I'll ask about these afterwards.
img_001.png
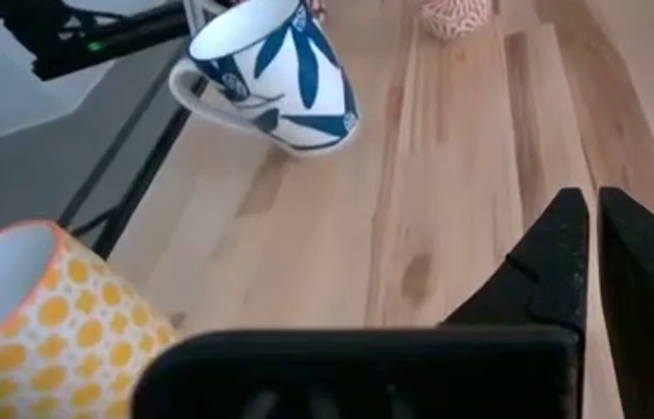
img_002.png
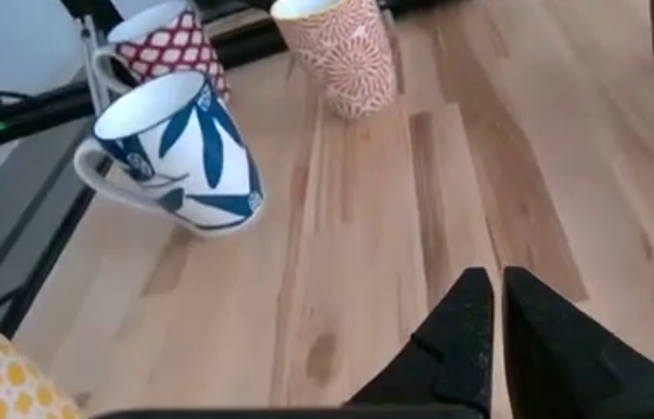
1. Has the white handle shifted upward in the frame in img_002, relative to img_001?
No.
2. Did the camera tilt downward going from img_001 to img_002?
No.
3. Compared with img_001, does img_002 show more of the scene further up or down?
Up.
